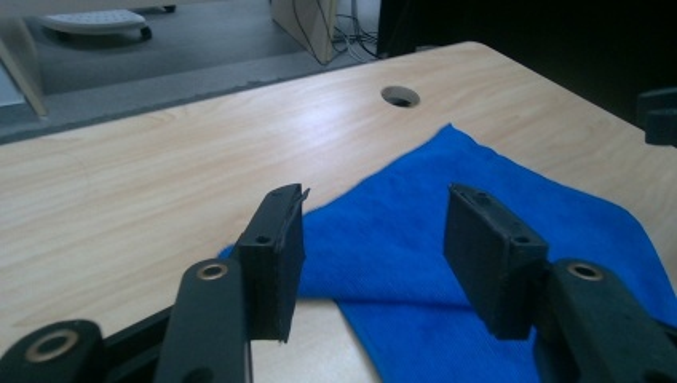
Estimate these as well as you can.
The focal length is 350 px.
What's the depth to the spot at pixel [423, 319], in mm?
232
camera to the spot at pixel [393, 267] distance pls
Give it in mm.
257
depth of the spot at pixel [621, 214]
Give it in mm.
312
